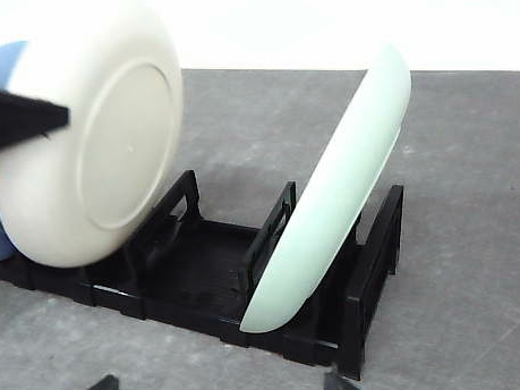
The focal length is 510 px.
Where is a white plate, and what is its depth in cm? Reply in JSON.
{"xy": [351, 162], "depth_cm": 24.4}
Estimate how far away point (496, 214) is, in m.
0.45
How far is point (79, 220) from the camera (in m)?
0.34
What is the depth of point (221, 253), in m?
0.46
